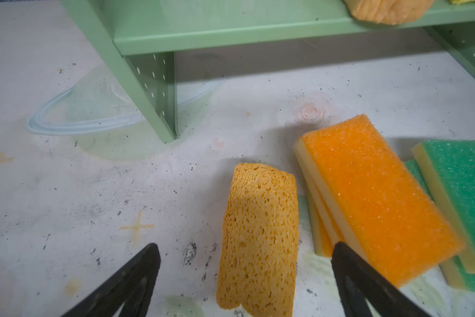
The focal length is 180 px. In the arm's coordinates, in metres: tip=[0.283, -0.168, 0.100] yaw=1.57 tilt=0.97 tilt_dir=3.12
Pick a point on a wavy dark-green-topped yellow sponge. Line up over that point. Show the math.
Wavy dark-green-topped yellow sponge: at (454, 190)
Going straight down, the gripper lands at: (242, 256)
Offset right in the image ~ 0.194 m
Offset up in the image ~ 0.047 m
Image right, in the arm's axes = (cos(yaw), sin(yaw)) = (cos(1.57), sin(1.57)) = (0.001, 1.000)
Image up, in the arm's axes = (-sin(yaw), cos(yaw)) = (-1.000, 0.001)
Move = offset right * image right + offset up * image up = 0.194 * (0.001, 1.000) + 0.047 * (-1.000, 0.001) = (-0.047, 0.194) m
New position = tip + move = (0.283, -0.168) + (-0.047, 0.194) = (0.236, 0.026) m
Length of the move = sqrt((-0.047)**2 + 0.194**2) = 0.200 m
Lined up before moving (within 0.02 m)? 0.200 >= 0.02, so no
